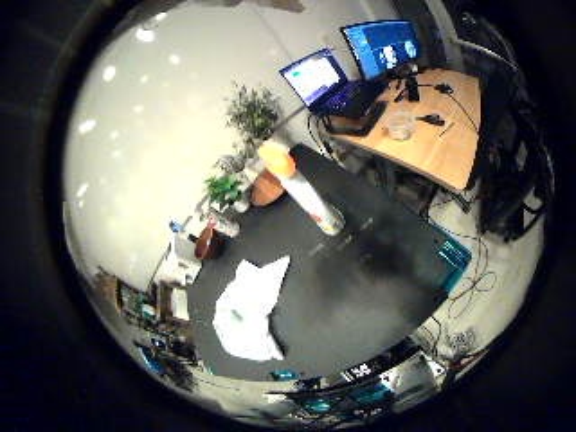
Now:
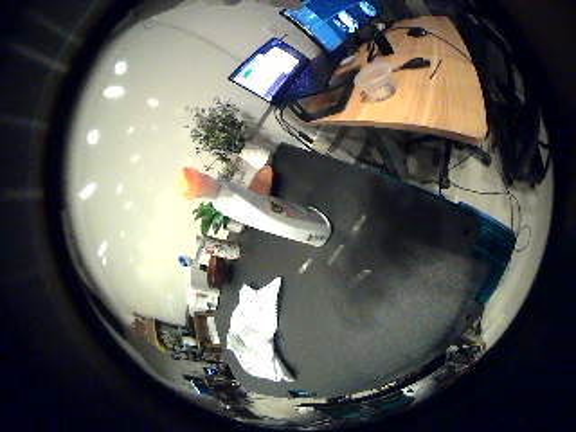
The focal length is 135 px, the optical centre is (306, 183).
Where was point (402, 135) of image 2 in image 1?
[400, 168]
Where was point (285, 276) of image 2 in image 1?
[293, 256]
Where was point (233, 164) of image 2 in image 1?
[254, 149]
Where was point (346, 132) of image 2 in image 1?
[353, 150]
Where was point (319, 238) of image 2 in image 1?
[334, 228]
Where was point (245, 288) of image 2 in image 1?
[245, 264]
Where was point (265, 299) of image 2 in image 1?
[270, 275]
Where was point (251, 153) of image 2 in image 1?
[274, 144]
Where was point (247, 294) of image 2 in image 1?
[247, 269]
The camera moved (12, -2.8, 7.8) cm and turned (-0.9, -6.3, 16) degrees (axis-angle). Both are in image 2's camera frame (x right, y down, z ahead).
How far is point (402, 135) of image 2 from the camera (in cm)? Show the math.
Same point in image 1: (400, 168)
Lens distortion: too large to triangulate
Estimated depth ≈ 104.8 cm
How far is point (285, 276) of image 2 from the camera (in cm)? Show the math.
Same point in image 1: (293, 256)
Lens distortion: too large to triangulate
Estimated depth ≈ 30.7 cm
